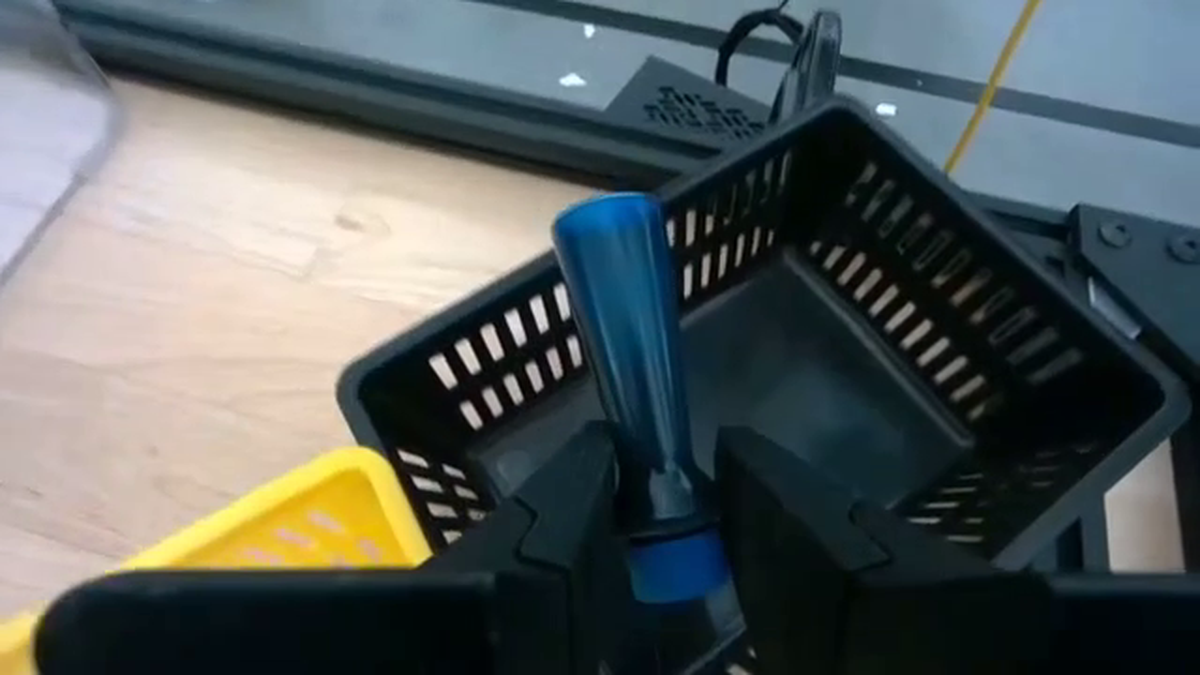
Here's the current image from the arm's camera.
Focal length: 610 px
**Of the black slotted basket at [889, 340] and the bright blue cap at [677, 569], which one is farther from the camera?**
I'd go with the black slotted basket.

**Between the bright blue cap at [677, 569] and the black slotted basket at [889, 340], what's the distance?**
130 millimeters

